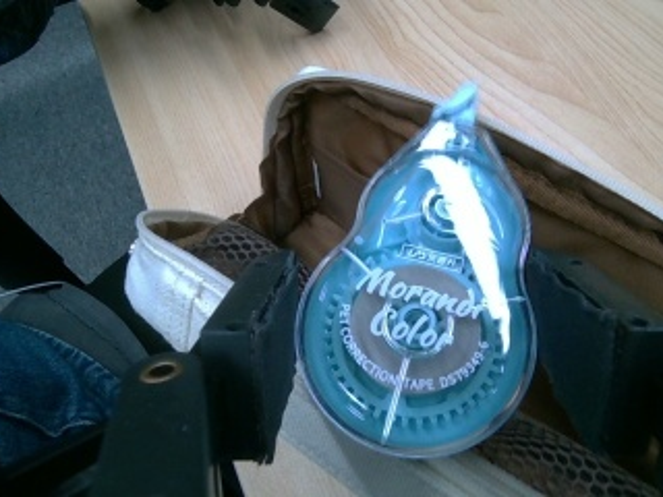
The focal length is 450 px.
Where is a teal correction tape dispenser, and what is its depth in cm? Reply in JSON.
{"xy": [415, 336], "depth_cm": 8.2}
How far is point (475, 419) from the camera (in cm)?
8.1
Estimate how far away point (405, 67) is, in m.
0.290
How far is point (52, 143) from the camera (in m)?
1.136
